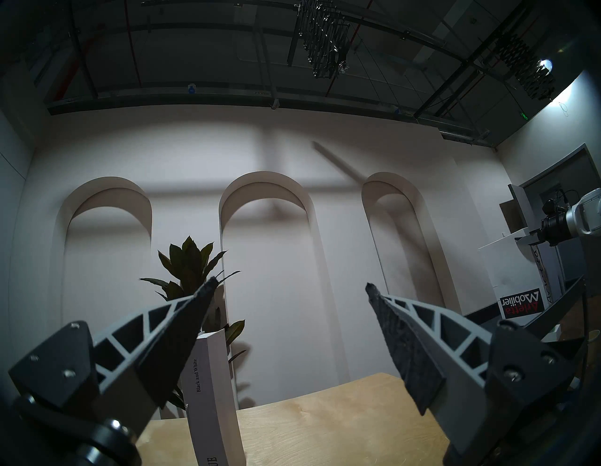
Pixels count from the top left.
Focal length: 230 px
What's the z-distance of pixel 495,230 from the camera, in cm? 281.3 centimetres
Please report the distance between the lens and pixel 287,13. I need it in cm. 281.1 centimetres
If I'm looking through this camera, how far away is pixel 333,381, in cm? 168.3 centimetres
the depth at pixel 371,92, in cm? 432.7 centimetres
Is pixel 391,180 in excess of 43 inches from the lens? yes
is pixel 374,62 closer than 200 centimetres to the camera no
